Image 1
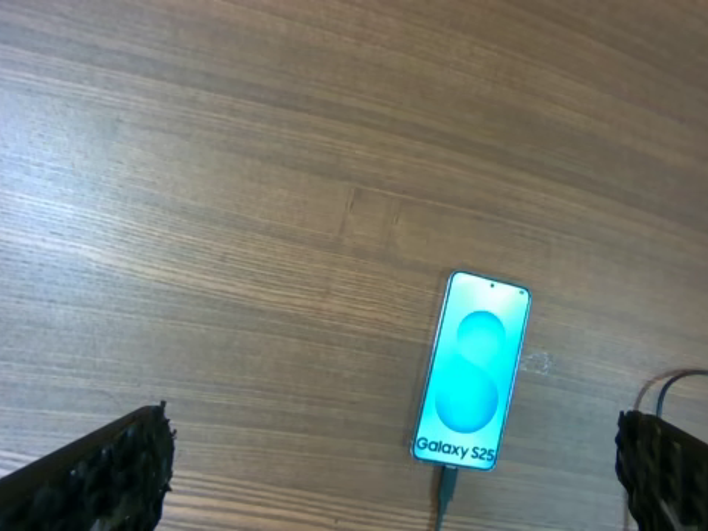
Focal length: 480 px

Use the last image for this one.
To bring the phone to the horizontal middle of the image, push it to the left.
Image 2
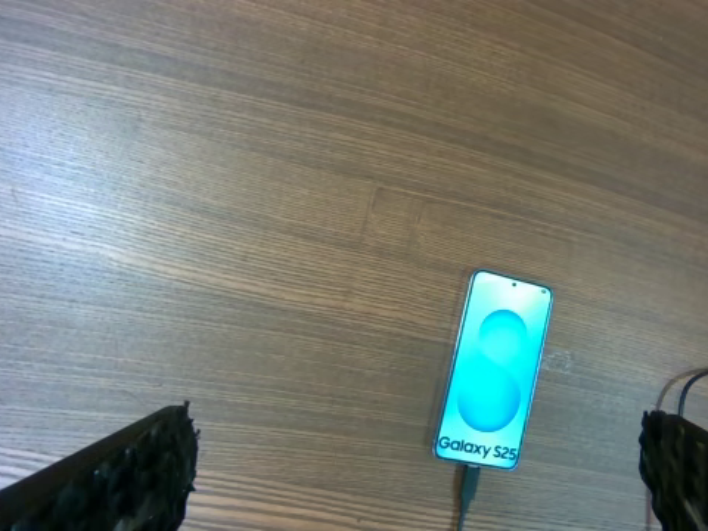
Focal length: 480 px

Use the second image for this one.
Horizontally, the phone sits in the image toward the right.
